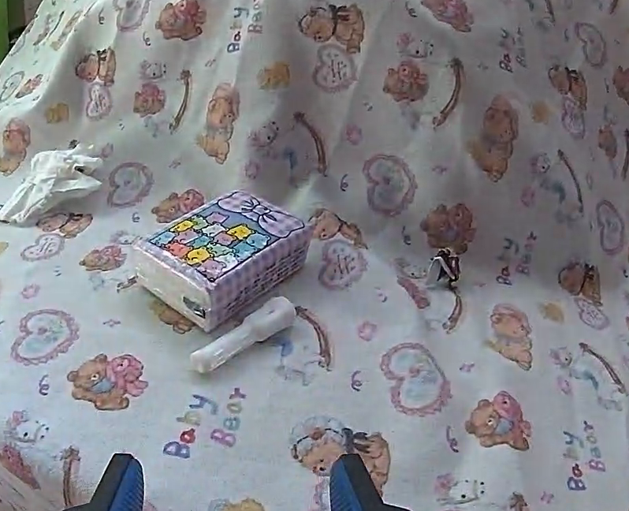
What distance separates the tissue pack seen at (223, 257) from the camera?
In camera coordinates, the tissue pack seen at (223, 257) has a depth of 209 millimeters.
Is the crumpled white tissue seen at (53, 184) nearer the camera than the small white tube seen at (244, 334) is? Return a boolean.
False
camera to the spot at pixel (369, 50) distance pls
The image puts the spot at pixel (369, 50) at a depth of 259 millimeters.
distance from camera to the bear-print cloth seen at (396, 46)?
Along the camera's viewing axis, the bear-print cloth seen at (396, 46) is 254 millimeters out.
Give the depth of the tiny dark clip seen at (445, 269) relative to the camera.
The distance from the camera to the tiny dark clip seen at (445, 269) is 256 millimeters.
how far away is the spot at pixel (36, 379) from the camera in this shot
The depth of the spot at pixel (36, 379) is 173 millimeters.
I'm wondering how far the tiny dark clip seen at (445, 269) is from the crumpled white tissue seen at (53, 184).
The tiny dark clip seen at (445, 269) lies at a distance from the crumpled white tissue seen at (53, 184) of about 241 millimeters.
